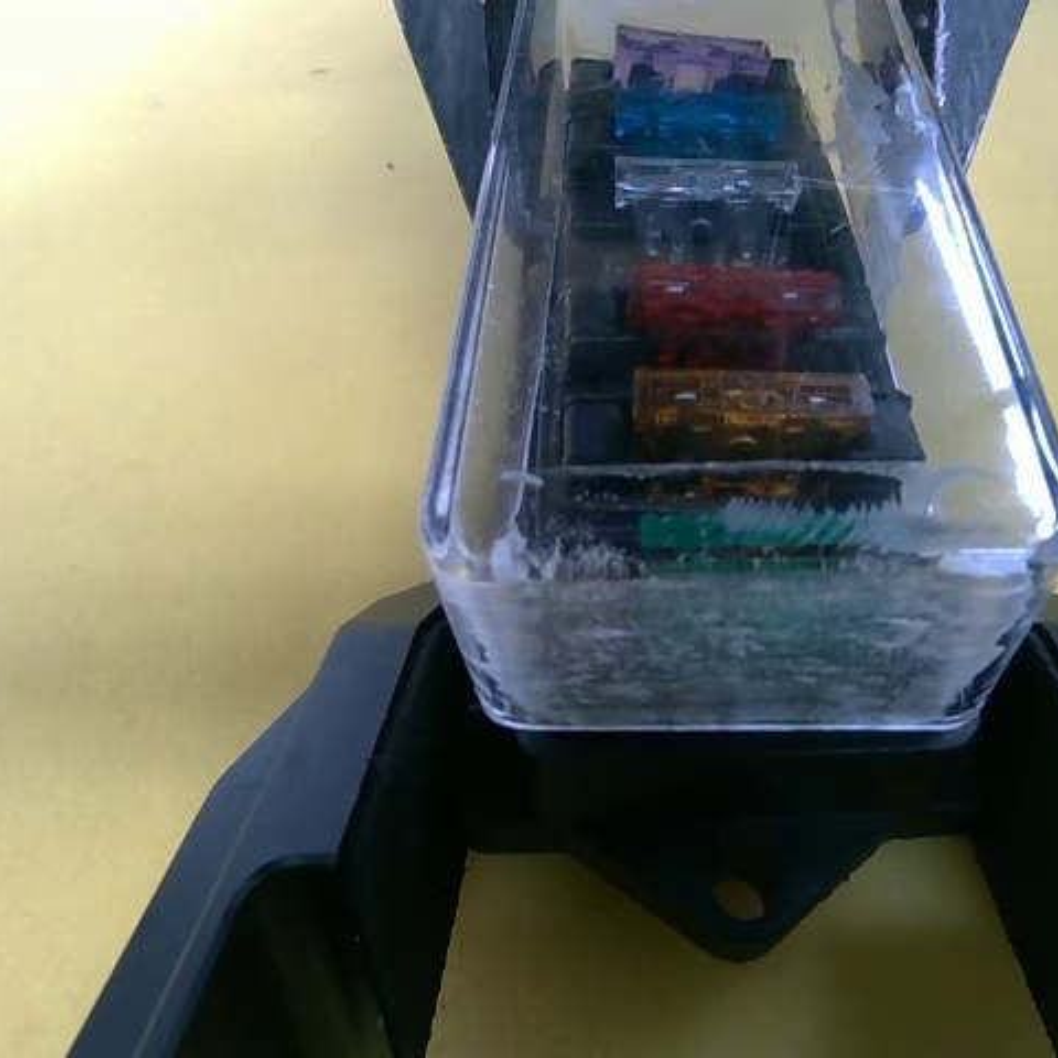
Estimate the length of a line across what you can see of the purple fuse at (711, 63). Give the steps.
Physical size ≈ 1.6 cm
Edges: (616, 55), (768, 69)
Size in pixels = sqrt((768 - 616)^2 + (69 - 55)^2) = 153 px
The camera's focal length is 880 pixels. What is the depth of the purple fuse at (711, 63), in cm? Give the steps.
Distance = focal length * physical size / size in pixels = 880 * 1.6 / 153 = 9.2 cm
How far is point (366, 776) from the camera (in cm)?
6.1
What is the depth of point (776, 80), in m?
0.090
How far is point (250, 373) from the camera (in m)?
0.133
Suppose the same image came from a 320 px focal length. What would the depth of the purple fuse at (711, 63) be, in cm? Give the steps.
Distance = focal length * physical size / size in pixels = 320 * 1.6 / 153 = 3.3 cm
